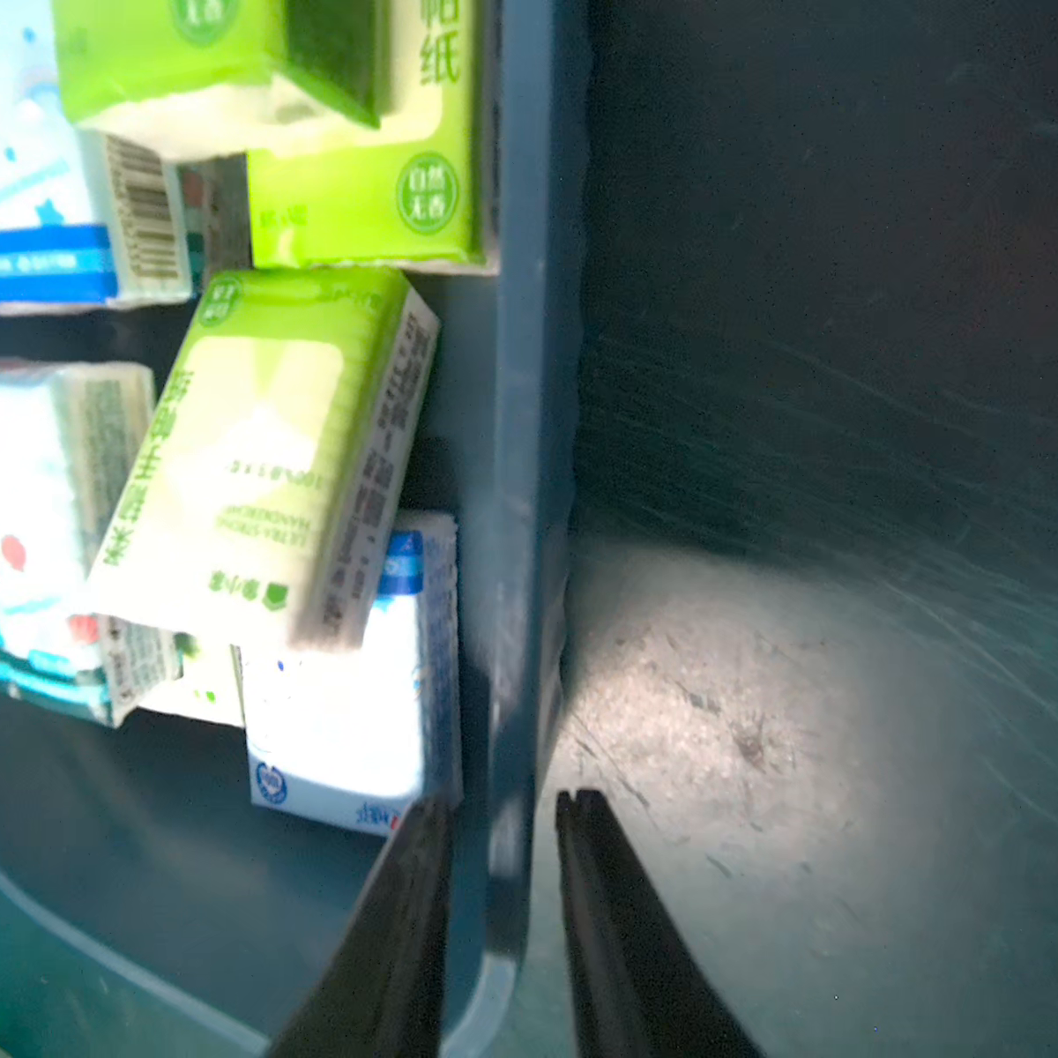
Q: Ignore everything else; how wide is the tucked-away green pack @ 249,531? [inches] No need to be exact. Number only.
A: 2
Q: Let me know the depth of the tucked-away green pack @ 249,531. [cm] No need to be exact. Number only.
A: 10
